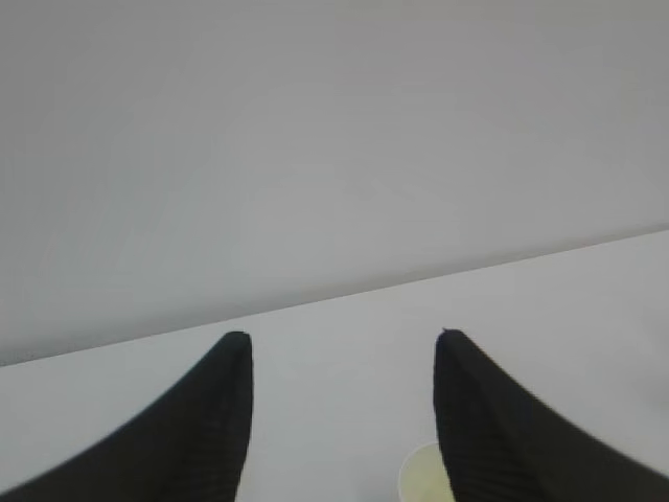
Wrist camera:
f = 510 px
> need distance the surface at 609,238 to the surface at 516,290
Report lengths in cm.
18.7 centimeters
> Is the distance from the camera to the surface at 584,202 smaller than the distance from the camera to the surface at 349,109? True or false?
false
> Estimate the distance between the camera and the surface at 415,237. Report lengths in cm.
62.5 centimeters
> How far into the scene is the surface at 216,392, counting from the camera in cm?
9.3 centimeters
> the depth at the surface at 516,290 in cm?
64.4 centimeters
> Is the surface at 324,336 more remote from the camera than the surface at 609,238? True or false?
false
